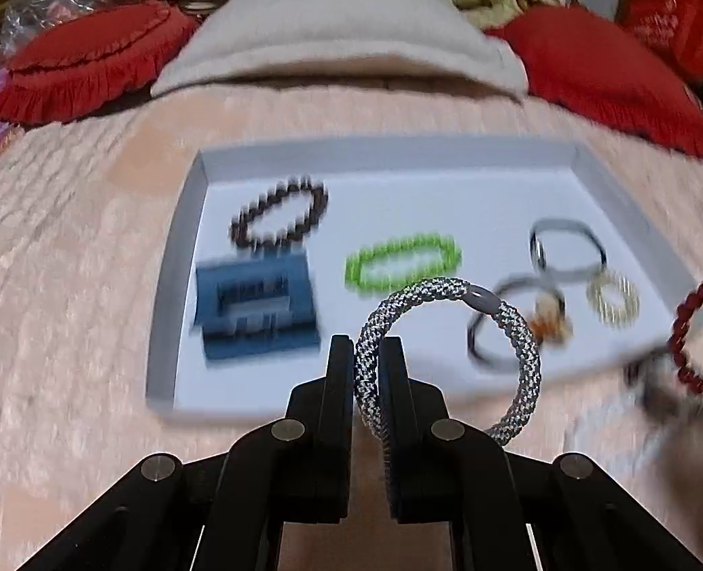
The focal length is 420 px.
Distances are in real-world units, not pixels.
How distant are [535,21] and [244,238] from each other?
48.6cm

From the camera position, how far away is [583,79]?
38.1 centimetres

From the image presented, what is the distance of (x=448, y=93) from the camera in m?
0.39

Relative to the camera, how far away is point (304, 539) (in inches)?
5.65

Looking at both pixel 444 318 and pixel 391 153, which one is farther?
pixel 391 153

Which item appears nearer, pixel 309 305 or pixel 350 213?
pixel 309 305

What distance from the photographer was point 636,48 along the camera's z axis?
379mm

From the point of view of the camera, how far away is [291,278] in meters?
0.20

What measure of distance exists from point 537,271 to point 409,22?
0.905 ft

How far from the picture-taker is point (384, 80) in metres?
0.40

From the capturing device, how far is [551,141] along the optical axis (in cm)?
29.0

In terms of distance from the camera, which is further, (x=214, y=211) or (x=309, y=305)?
(x=214, y=211)

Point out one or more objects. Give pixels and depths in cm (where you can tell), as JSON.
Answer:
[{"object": "green bead bracelet", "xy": [402, 263]}, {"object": "white tray", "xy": [178, 242], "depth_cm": 21.8}, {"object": "grey braided bracelet", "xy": [517, 344]}, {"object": "blue clip", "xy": [256, 307], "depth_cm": 19.1}, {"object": "clear coil tie", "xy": [613, 300]}, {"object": "dark bead bracelet", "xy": [280, 215]}]

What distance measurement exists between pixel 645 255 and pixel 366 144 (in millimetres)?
211

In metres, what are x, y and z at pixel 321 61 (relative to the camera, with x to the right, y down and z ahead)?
(-0.030, -0.213, 0.359)

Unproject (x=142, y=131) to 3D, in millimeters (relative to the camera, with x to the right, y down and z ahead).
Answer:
(-182, -129, 311)

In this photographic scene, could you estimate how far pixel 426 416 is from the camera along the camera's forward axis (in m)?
0.09

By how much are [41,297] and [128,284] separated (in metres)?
0.07
